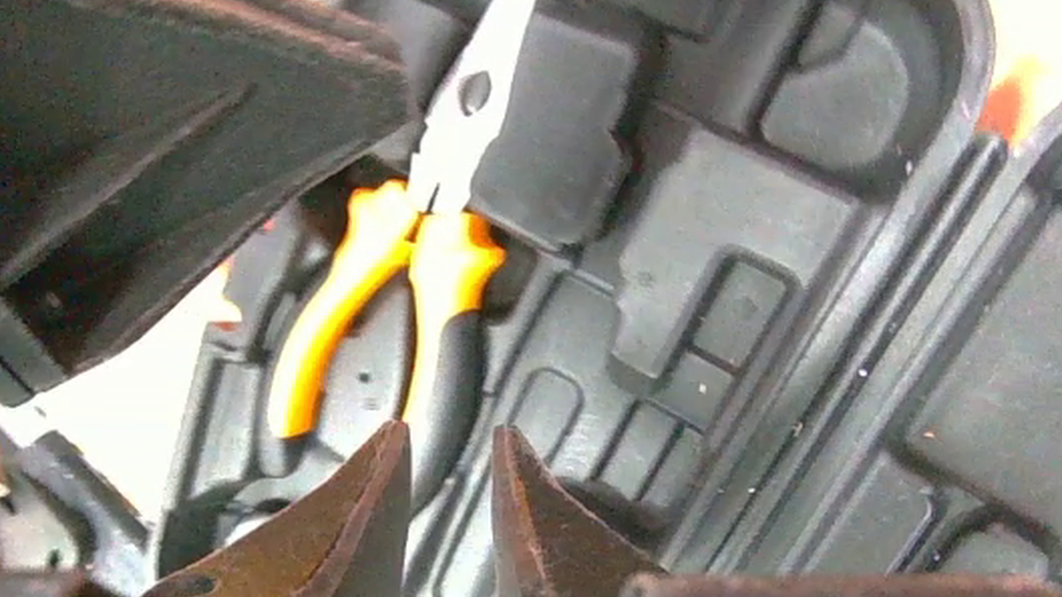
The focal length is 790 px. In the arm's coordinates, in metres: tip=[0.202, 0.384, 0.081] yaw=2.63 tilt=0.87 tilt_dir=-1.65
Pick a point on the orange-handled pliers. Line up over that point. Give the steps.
Orange-handled pliers: at (459, 107)
Going straight down, the gripper lands at: (563, 397)
Error right in the picture ≈ -0.021 m
Error up in the picture ≈ 0.073 m
Picture right, in the arm's axes = (cos(yaw), sin(yaw)) = (cos(2.63), sin(2.63)) = (-0.872, 0.490)
Picture up, in the arm's axes = (-sin(yaw), cos(yaw)) = (-0.490, -0.872)
Move = error right × picture right + error up × picture up = -0.021 × (-0.872, 0.490) + 0.073 × (-0.490, -0.872) = (-0.017, -0.074) m
Target = tip + move = (0.202, 0.384) + (-0.017, -0.074) = (0.185, 0.310) m
Length of the move = √((-0.017)² + (-0.074)²) = 0.076 m
Lined up before the move (within 0.02 m)? 0.076 ≥ 0.02, so no
